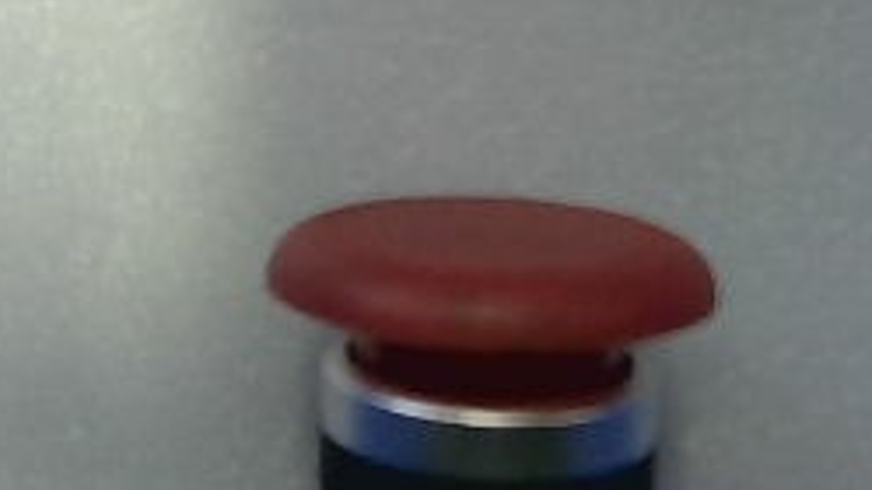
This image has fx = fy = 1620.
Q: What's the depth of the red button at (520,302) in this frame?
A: 13.9 cm
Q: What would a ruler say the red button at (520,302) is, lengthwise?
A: 4.0 cm
